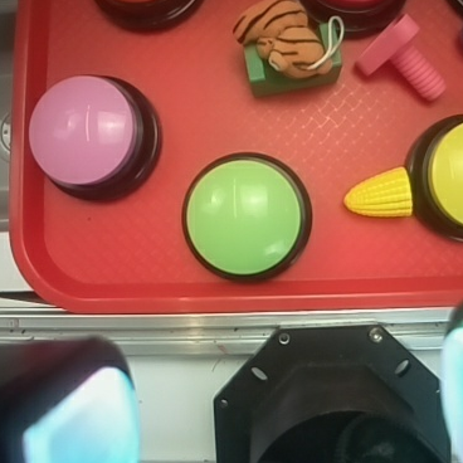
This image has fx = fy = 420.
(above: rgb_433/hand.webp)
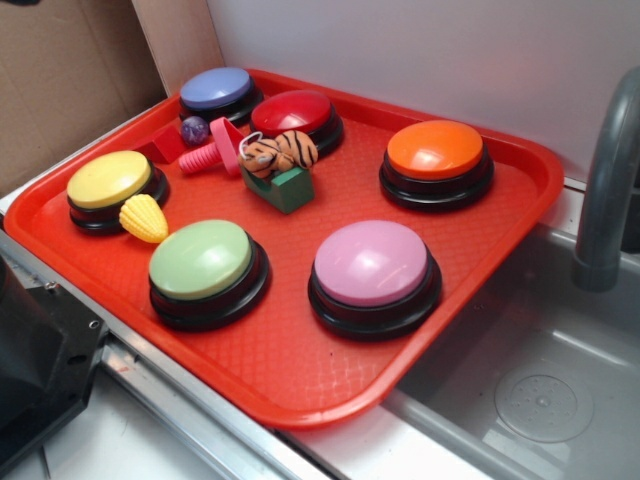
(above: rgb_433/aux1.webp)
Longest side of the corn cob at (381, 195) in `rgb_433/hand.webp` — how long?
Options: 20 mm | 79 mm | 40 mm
40 mm
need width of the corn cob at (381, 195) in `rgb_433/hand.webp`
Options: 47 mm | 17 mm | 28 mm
28 mm
